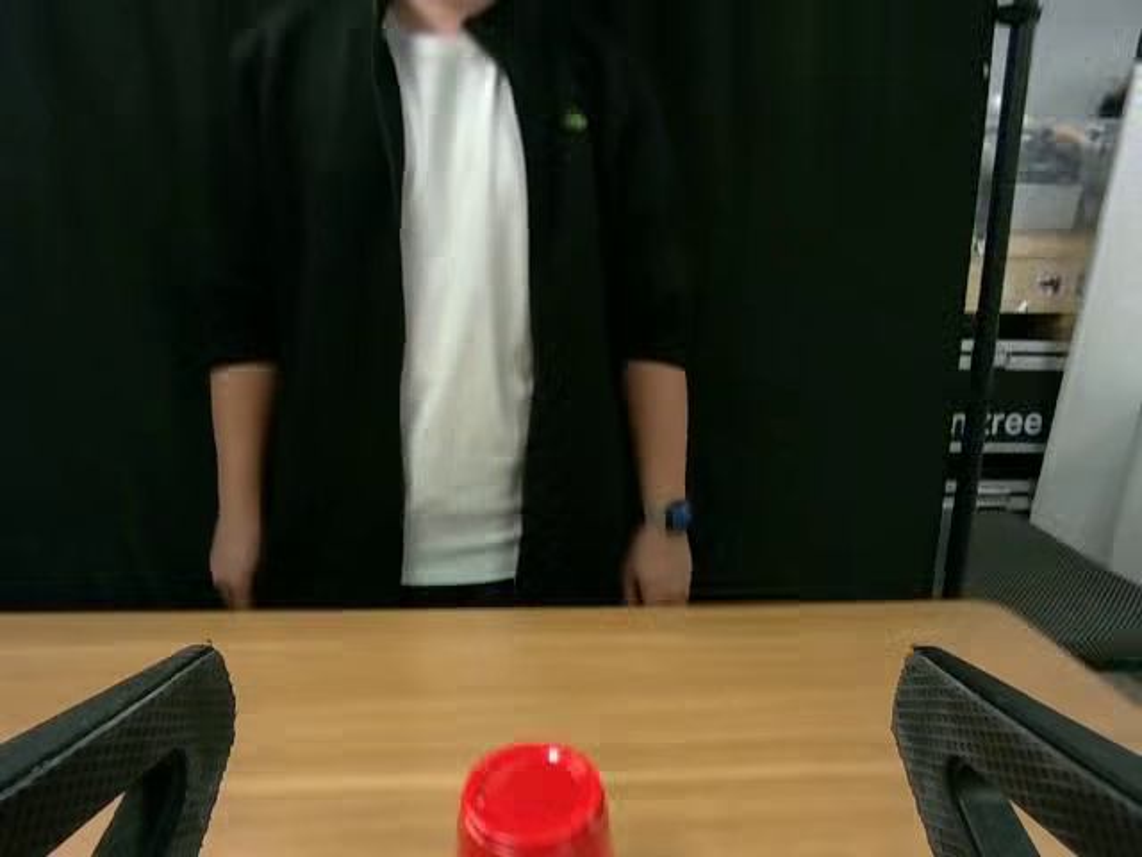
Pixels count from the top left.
the white shirt span across - 0.117 m
the white shirt span - 0.531 m
estimated depth of the white shirt - 0.686 m
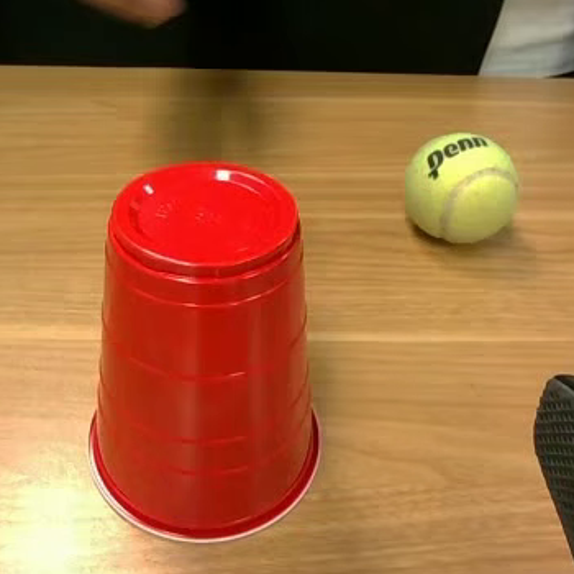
the yellow-green tennis ball span across - 0.061 m
estimated depth of the yellow-green tennis ball - 0.355 m
